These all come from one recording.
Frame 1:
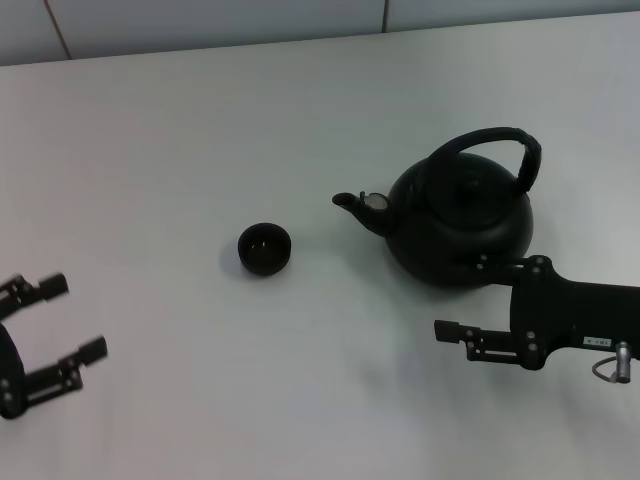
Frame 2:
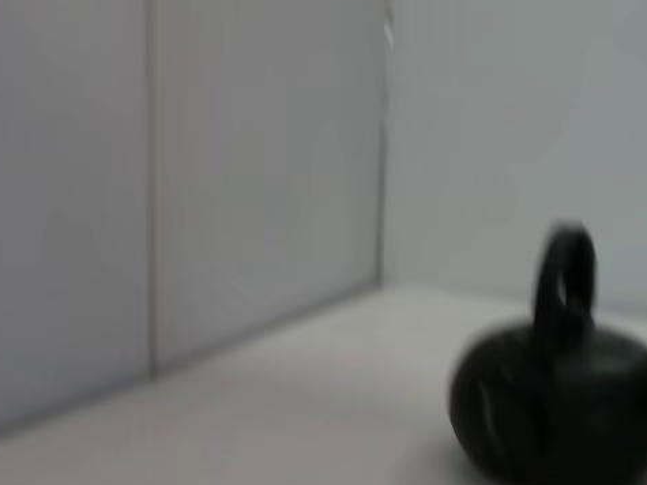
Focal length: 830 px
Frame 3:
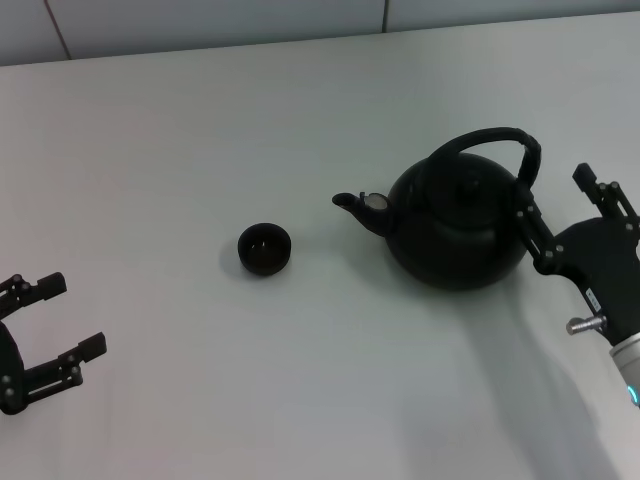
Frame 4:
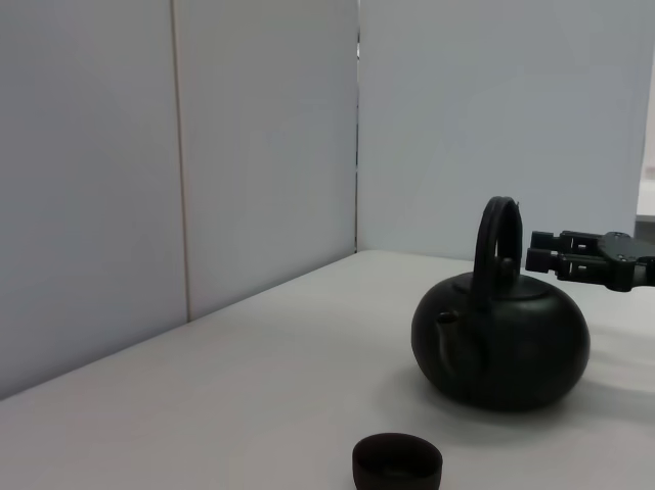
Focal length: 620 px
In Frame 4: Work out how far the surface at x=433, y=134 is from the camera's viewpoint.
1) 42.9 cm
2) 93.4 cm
2
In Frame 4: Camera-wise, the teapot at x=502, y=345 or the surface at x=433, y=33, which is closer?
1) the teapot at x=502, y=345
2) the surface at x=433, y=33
1
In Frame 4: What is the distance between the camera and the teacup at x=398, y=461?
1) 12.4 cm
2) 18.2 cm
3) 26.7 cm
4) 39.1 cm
4
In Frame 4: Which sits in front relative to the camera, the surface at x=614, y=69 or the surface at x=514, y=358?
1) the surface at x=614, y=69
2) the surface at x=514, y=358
2
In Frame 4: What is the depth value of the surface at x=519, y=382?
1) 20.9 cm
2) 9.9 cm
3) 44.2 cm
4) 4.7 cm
3
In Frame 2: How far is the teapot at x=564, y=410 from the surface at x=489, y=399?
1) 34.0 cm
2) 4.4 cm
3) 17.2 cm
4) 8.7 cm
2
